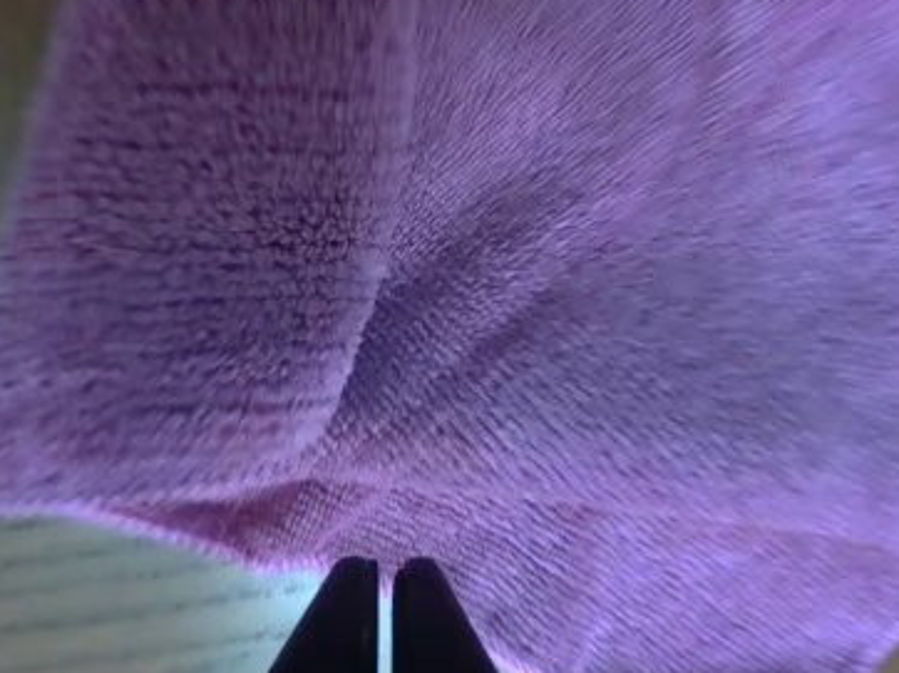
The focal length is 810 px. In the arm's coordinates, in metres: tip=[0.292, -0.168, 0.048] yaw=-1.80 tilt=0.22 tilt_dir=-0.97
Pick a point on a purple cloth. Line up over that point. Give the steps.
Purple cloth: pixel (582, 261)
Going straight down, the gripper lands at: (347, 478)
Gap right in the image: about 0.040 m
Gap up in the image: about 0.029 m
Image right, in the arm's axes = (cos(yaw), sin(yaw)) = (cos(-1.80), sin(-1.80)) = (-0.227, -0.974)
Image up, in the arm's axes = (-sin(yaw), cos(yaw)) = (0.974, -0.227)
Move = gap right * image right + gap up * image up = 0.040 * (-0.227, -0.974) + 0.029 * (0.974, -0.227) = (0.019, -0.046) m
New position = tip + move = (0.292, -0.168) + (0.019, -0.046) = (0.311, -0.214) m
Length of the move = sqrt(0.019^2 + (-0.046)^2) = 0.050 m
Lined up to begin with (within 0.02 m)? 0.050 >= 0.02, so no
